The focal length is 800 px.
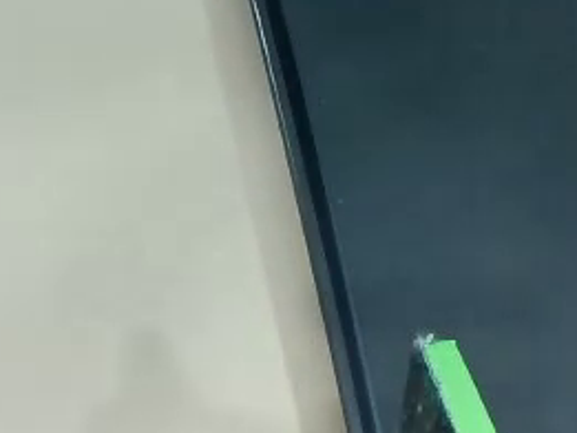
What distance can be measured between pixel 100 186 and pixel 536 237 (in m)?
0.168

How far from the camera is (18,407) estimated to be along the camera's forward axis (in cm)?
25.0

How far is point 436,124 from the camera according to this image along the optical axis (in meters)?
0.293

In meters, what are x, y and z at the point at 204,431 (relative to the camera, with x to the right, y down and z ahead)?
(-0.028, 0.075, 0.269)

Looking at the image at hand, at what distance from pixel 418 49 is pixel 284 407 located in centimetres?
13.9

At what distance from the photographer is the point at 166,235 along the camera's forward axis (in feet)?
0.872

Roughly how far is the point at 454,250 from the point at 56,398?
0.499ft

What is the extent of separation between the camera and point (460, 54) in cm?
29.7

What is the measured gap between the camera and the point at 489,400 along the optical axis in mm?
299

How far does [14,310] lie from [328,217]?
0.367 feet

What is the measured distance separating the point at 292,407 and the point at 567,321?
118 mm

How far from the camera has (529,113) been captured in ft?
1.004

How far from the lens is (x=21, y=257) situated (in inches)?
9.89

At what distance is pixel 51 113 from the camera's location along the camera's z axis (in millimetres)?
254

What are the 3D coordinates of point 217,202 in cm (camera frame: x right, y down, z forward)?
(-2.4, -0.5, 27.1)

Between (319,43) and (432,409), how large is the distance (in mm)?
183

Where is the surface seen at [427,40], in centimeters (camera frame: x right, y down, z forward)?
(5.4, -6.5, 29.3)

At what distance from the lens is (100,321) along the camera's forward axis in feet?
0.850
